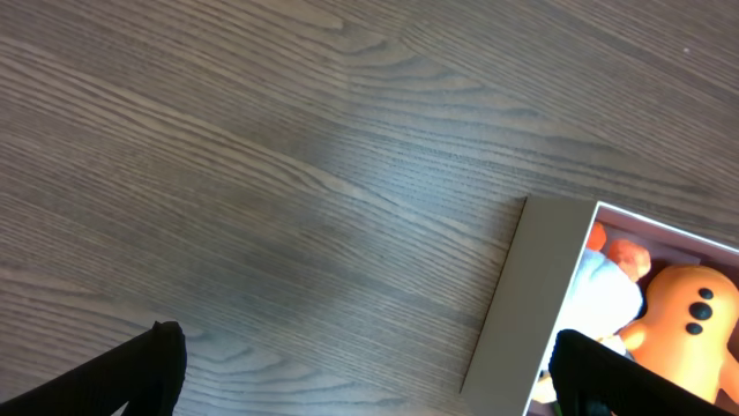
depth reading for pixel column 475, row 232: 0.334 m
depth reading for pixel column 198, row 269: 0.310 m
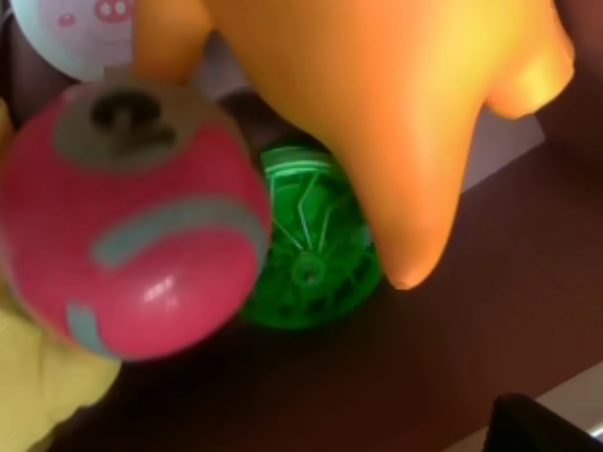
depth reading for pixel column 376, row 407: 0.154 m
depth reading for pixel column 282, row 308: 0.180 m
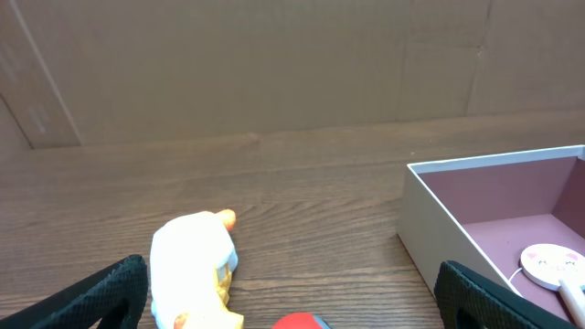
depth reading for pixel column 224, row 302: 0.244 m
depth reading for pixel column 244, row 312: 0.269 m
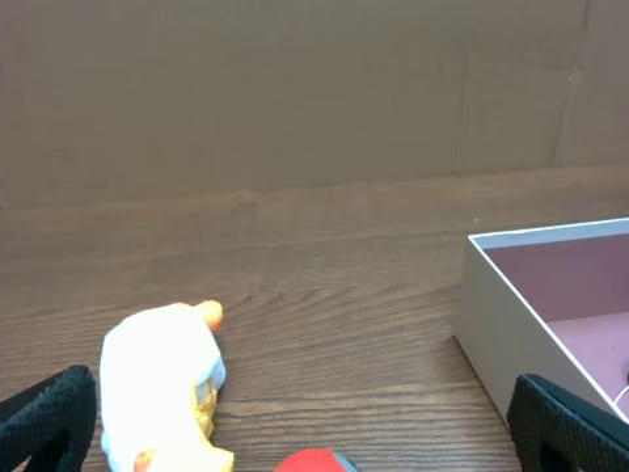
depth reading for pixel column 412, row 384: 0.303 m
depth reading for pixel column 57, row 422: 0.079 m
